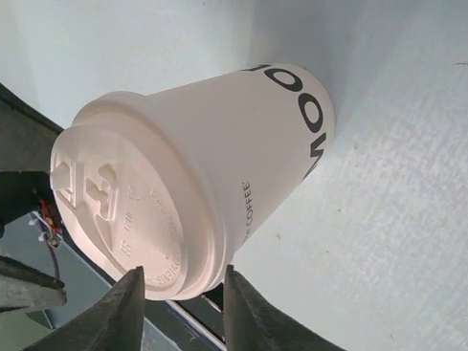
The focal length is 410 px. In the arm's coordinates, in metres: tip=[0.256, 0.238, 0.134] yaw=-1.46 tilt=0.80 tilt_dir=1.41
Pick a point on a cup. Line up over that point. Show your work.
Cup: at (182, 160)
Spot straight below the gripper: (190, 270)
Offset right in the image ≈ -0.012 m
Offset up in the image ≈ 0.038 m
Image right, in the arm's axes = (cos(yaw), sin(yaw)) = (cos(-1.46), sin(-1.46)) = (0.111, -0.994)
Image up, in the arm's axes = (-sin(yaw), cos(yaw)) = (0.994, 0.111)
Move = offset right × image right + offset up × image up = -0.012 × (0.111, -0.994) + 0.038 × (0.994, 0.111) = (0.036, 0.016) m
New position = tip + move = (0.256, 0.238) + (0.036, 0.016) = (0.292, 0.254) m
Length of the move = √(0.036² + 0.016²) = 0.039 m
Lined up before the move (within 0.02 m)? 0.039 ≥ 0.02, so no
